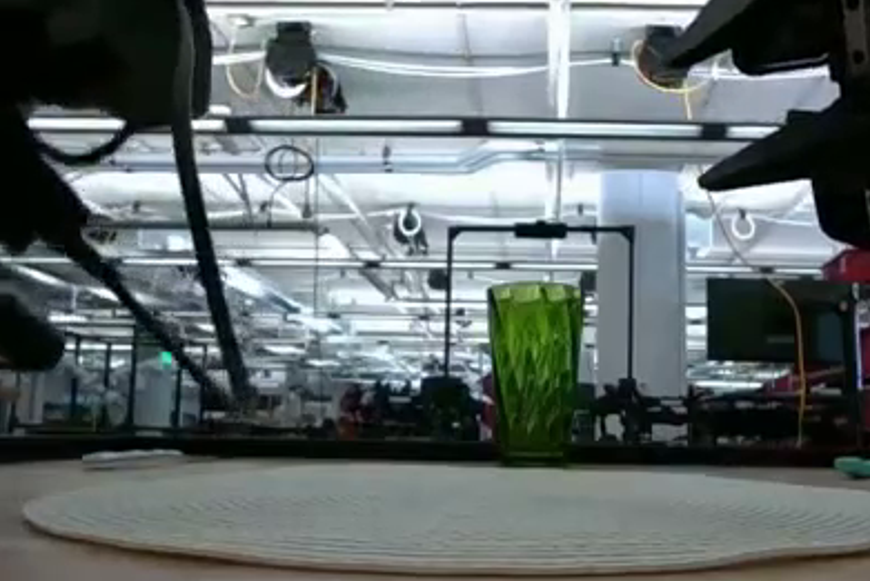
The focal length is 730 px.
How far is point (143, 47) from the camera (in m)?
0.278
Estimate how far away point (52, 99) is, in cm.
29.7
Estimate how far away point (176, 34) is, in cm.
29.4
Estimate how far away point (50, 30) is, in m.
0.272
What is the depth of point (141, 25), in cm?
27.7
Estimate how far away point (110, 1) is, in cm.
26.3
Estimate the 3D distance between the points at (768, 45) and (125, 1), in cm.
26.3
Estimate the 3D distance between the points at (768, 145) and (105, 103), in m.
0.265
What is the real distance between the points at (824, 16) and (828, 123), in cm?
6.1
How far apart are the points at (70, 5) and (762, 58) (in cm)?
28.2
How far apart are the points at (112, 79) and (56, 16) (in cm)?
2.6
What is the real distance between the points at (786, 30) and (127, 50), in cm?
26.6
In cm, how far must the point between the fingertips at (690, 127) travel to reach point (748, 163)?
2.6
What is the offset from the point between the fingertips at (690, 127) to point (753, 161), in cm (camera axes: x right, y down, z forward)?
2.4, 0.9, 0.8
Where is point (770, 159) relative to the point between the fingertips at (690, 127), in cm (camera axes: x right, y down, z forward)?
2.9, 0.9, 0.6
